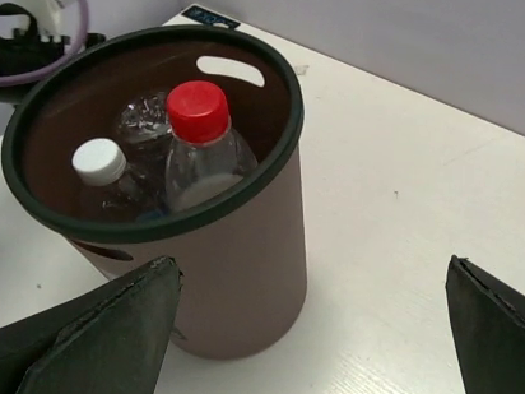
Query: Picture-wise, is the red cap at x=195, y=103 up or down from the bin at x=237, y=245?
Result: up
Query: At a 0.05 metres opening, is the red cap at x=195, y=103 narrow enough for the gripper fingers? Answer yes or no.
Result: Yes.
